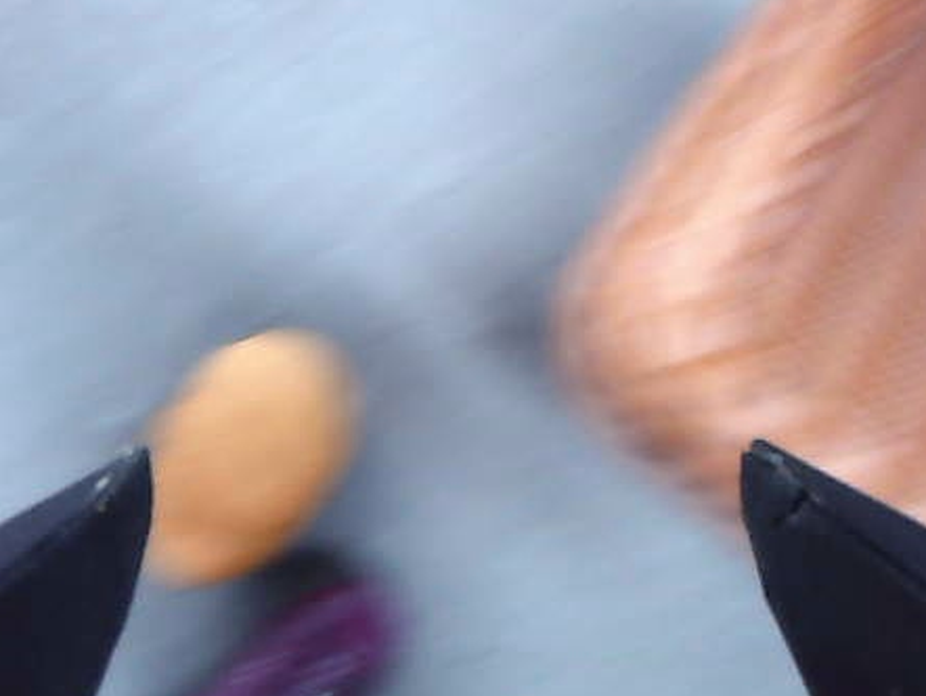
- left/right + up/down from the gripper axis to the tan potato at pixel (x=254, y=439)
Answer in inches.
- 2.7 in left, 3.7 in down.
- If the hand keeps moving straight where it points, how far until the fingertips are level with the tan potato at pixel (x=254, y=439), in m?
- 0.177 m.
